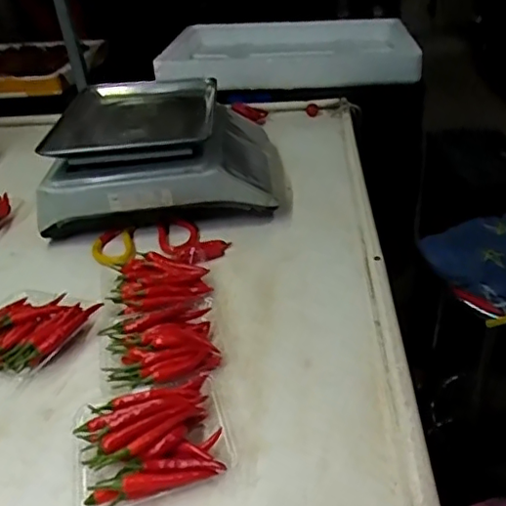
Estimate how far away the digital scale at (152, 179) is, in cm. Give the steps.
Endpoints: (36, 192), (270, 161)
True size ≈ 38.8 cm
Apparent size = √((270 - 36)² + (192 - 161)²) = 236 px
Focal length ≈ 580 px
Distance from the camera = focal length × true size / apparent size = 580 × 38.8 / 236 = 95.4 cm
